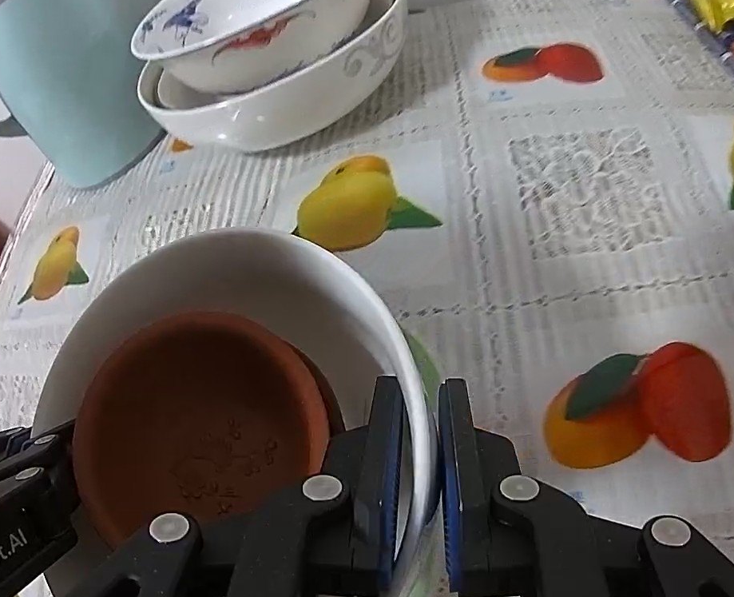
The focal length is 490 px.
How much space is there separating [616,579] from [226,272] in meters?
0.123

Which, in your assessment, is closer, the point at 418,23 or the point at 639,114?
the point at 639,114

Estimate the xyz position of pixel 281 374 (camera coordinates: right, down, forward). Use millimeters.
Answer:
(-22, 19, 123)

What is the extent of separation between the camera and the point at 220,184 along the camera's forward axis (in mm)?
313

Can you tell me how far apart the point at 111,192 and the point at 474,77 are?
289mm

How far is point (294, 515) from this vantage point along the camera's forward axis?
2.89 inches

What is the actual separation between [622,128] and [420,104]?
0.128m

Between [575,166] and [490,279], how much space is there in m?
0.084

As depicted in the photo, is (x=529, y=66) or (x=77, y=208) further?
(x=77, y=208)

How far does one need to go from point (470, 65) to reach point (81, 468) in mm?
322

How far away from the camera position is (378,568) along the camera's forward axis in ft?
0.220

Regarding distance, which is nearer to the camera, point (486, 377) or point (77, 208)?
point (486, 377)

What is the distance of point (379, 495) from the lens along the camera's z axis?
0.079m

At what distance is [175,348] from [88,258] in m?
0.244

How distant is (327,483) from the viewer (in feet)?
0.265

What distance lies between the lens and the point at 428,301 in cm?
22.6

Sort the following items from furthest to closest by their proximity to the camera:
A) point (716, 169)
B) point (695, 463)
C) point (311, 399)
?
1. point (716, 169)
2. point (695, 463)
3. point (311, 399)

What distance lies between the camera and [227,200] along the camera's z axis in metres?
0.302

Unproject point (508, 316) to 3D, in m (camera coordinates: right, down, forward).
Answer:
(0.062, 0.008, 0.212)

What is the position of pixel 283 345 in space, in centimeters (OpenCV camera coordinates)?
(-2.1, 1.2, 12.4)

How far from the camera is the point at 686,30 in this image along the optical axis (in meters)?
0.279

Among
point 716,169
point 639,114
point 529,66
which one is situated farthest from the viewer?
point 529,66

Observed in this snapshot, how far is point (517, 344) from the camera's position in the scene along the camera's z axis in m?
0.204
